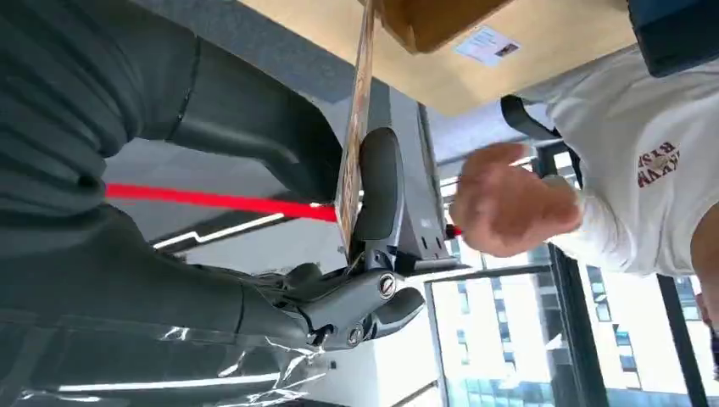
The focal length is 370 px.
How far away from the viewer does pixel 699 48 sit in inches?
12.56

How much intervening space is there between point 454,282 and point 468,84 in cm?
363.5

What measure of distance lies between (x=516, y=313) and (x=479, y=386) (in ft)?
2.788

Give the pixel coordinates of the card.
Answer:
(353, 126)

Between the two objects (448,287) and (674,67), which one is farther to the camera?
(448,287)

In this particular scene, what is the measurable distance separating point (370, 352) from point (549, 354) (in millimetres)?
1687

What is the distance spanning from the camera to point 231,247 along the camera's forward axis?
4543 millimetres

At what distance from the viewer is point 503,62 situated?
524 millimetres

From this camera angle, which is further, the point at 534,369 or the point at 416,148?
the point at 534,369

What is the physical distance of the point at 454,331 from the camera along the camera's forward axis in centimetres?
388.0

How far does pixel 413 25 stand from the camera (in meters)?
0.225

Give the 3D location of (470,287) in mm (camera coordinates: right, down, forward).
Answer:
(1164, 861, 3854)

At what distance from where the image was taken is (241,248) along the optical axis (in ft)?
14.523

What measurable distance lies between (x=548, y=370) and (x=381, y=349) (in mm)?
1575

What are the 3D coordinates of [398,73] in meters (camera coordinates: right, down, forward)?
(0.054, -0.184, 0.508)

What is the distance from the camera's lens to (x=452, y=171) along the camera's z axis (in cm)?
383.9

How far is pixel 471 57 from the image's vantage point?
49.7cm

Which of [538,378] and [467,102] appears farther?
[538,378]
